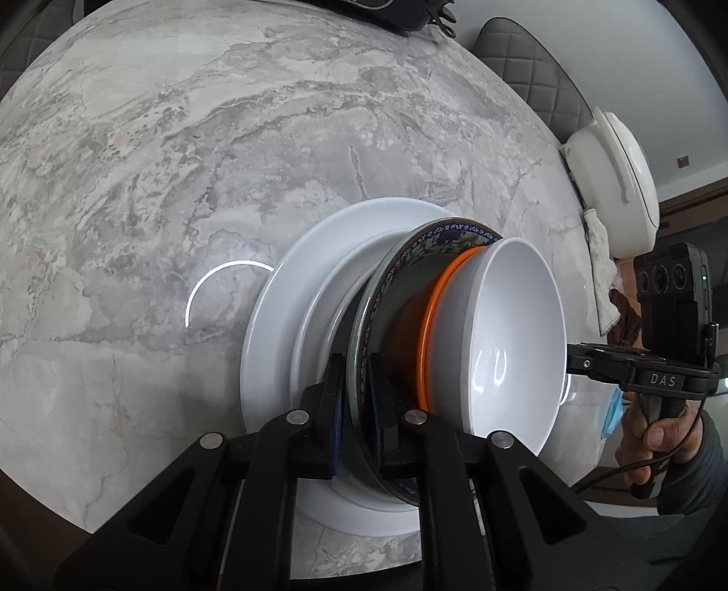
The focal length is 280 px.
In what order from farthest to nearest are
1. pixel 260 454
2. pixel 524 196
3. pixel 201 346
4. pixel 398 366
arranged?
pixel 524 196
pixel 201 346
pixel 398 366
pixel 260 454

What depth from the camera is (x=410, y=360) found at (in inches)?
3.97

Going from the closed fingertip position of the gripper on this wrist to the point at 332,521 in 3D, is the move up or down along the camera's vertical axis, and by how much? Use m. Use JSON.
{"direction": "down", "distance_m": 0.095}

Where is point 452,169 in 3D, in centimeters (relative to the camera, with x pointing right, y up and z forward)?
(9.7, 12.1, 25.0)

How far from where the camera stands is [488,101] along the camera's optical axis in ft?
1.150

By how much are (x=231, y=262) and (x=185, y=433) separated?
0.100m

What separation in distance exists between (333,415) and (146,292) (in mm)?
119

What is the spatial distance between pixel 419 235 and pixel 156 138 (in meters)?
0.178

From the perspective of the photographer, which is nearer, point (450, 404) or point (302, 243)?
point (450, 404)

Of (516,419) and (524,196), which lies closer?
(516,419)

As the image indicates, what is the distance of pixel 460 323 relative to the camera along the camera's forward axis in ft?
0.285

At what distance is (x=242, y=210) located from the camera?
0.504 ft

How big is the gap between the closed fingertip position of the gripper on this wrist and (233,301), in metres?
0.073

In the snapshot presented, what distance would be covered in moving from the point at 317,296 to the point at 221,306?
0.177 feet

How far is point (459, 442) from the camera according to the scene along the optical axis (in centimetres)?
7.3

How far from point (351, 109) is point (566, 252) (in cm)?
39.0

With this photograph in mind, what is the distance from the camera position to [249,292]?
14.8 centimetres

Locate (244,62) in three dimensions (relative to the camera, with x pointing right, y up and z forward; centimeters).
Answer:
(-9.6, 19.8, 16.9)

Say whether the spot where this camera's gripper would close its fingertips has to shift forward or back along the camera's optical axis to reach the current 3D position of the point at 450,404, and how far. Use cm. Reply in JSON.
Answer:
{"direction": "back", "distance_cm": 4.5}

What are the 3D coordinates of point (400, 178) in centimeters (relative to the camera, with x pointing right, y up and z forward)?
(3.7, 9.1, 21.4)

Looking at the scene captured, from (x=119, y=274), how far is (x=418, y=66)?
1.294 feet

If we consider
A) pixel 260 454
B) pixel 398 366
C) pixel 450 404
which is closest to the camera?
pixel 260 454

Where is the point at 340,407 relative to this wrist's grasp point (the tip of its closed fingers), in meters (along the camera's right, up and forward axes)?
(-0.005, -0.004, -0.040)

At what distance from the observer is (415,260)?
0.436 feet

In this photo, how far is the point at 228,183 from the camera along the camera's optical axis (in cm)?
15.2

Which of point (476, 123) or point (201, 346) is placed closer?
point (201, 346)

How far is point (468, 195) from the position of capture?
252mm
